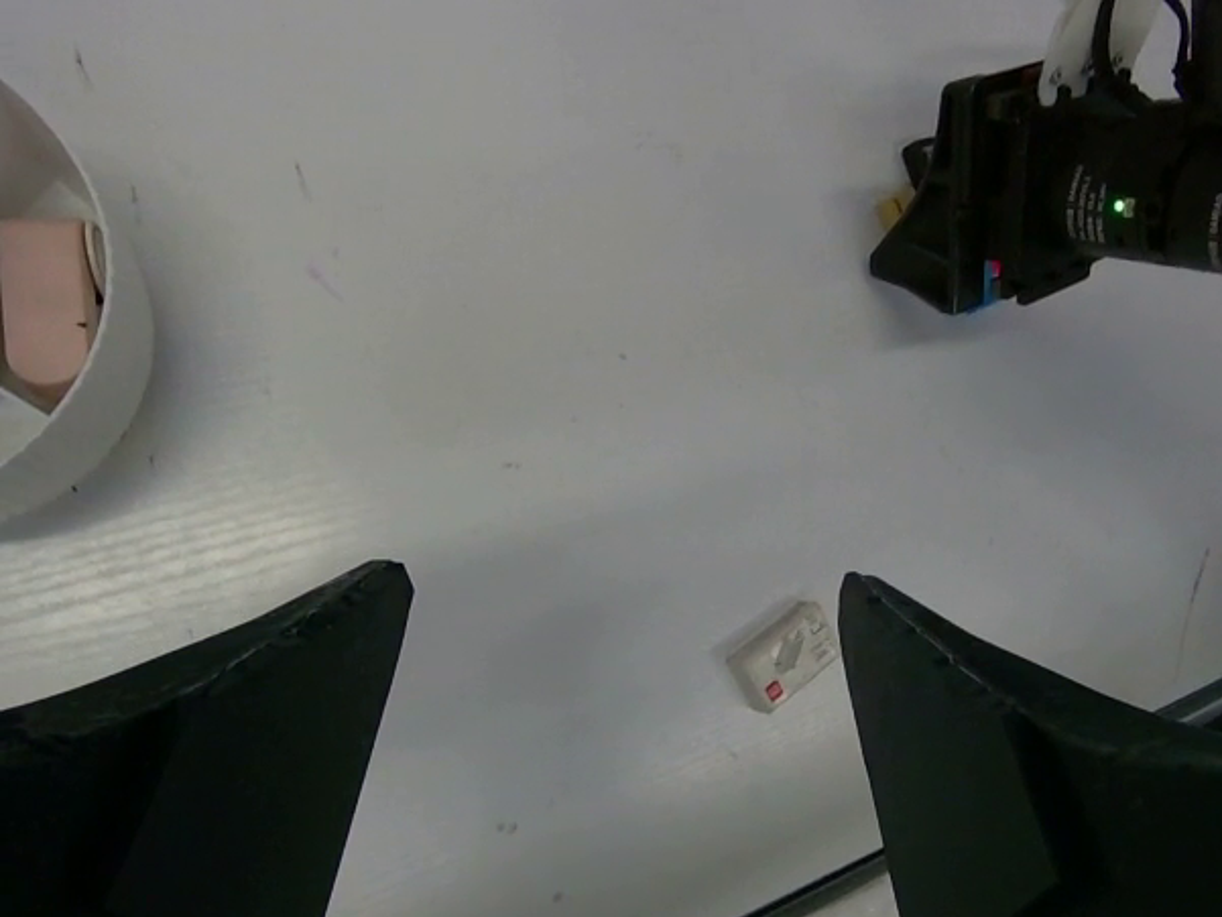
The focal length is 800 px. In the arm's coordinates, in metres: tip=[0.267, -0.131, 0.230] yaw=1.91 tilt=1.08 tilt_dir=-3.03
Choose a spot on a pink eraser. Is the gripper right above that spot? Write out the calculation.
Pink eraser: pixel (47, 285)
Where the gripper would land: (446, 601)
Offset right in the picture: about -0.137 m
Offset up in the picture: about 0.095 m
Picture right, in the arm's axes = (cos(yaw), sin(yaw)) = (cos(1.91), sin(1.91)) = (-0.333, 0.943)
Picture up, in the arm's axes = (-sin(yaw), cos(yaw)) = (-0.943, -0.333)
Move = offset right * picture right + offset up * picture up = -0.137 * (-0.333, 0.943) + 0.095 * (-0.943, -0.333) = (-0.044, -0.161) m
Target = tip + move = (0.267, -0.131) + (-0.044, -0.161) = (0.223, -0.292) m
Distance to move = sqrt((-0.044)^2 + (-0.161)^2) = 0.167 m
Lined up (within 0.02 m)? 0.167 >= 0.02, so no
